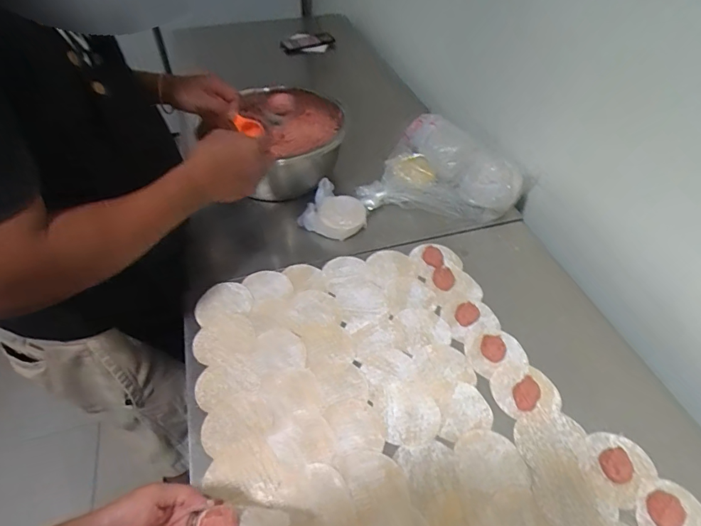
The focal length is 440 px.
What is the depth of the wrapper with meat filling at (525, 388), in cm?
57.3
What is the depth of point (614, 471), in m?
0.497
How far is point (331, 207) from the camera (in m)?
0.771
